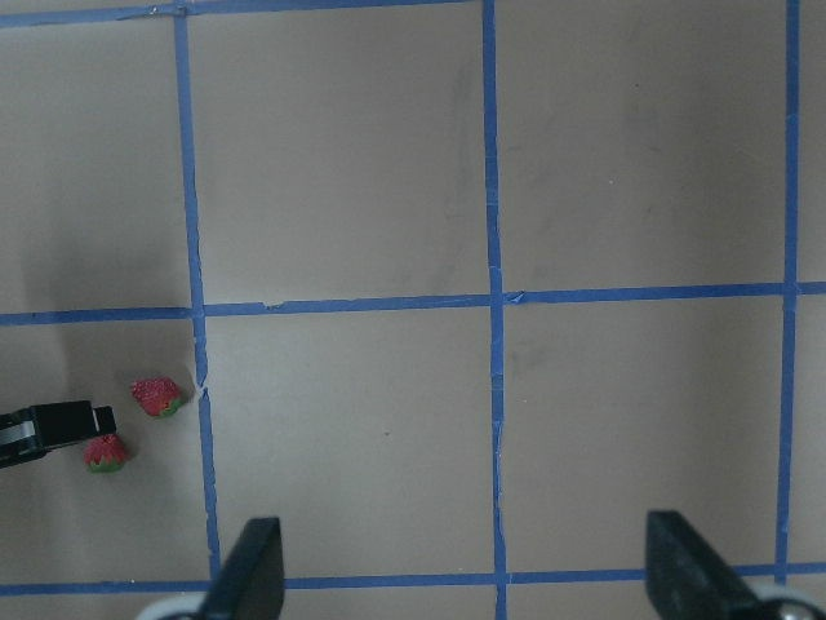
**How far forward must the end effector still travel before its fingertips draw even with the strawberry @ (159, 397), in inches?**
12.0 inches

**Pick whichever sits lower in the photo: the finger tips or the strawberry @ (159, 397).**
the finger tips

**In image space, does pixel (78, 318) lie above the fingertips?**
yes

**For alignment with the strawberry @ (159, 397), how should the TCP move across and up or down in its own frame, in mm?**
216 millimeters left, 41 millimeters down

